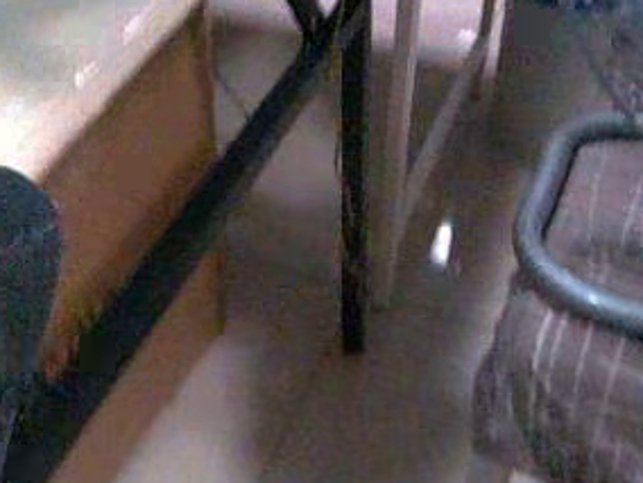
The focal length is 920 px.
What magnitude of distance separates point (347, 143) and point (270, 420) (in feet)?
1.033

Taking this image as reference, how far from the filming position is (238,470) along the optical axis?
3.183 ft

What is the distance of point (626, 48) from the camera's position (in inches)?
20.41

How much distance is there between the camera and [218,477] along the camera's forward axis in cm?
96.6

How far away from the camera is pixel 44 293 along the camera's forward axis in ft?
0.310

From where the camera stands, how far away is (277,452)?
98.7cm

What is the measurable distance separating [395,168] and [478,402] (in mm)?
455

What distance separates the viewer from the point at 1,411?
0.276ft

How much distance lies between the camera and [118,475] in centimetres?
96.9

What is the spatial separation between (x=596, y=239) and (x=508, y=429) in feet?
0.465

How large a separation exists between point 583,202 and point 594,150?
0.212ft

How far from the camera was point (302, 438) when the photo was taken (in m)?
0.999

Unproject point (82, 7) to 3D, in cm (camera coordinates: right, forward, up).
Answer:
(-9.6, 36.1, 9.4)

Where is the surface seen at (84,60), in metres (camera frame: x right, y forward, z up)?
(-0.088, 0.334, 0.067)

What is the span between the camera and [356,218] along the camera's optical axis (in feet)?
3.182

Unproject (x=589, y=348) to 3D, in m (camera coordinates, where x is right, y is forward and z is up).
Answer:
(0.160, 0.565, -0.063)
